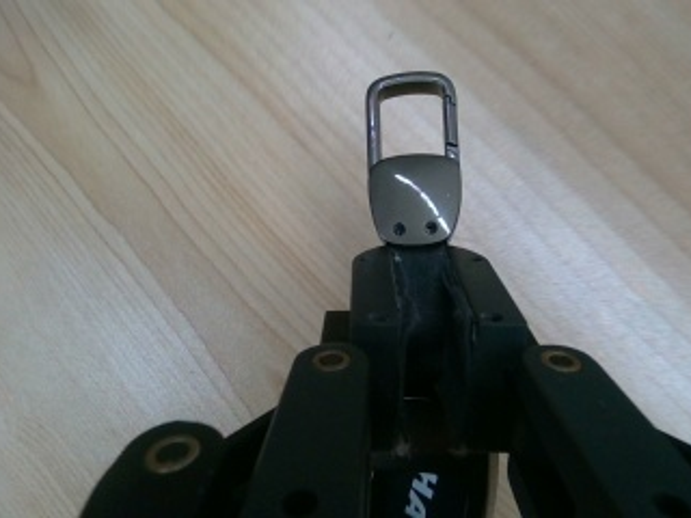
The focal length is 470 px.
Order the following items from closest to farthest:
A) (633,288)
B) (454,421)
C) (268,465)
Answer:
(268,465), (454,421), (633,288)

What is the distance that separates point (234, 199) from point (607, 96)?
12.8 centimetres

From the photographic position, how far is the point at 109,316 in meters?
0.16

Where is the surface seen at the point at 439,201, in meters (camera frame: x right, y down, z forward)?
(0.017, -0.010, 0.085)

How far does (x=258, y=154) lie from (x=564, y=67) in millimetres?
106

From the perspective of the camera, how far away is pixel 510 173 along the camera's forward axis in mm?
148

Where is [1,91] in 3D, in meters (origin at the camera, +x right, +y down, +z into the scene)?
(-0.126, -0.061, 0.179)

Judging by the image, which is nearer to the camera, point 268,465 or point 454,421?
point 268,465

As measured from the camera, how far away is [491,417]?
7.7cm

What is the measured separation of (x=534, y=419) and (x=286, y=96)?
0.14 m

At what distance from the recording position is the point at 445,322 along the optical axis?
0.09m

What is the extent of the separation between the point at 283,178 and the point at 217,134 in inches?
1.14

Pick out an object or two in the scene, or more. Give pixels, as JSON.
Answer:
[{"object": "metal clasp", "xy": [413, 162]}]

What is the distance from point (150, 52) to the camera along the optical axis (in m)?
0.17

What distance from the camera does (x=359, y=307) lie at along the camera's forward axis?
80mm

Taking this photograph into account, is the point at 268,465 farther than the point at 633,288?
No

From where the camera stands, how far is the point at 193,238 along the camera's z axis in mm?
160

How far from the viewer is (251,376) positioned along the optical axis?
0.15 metres
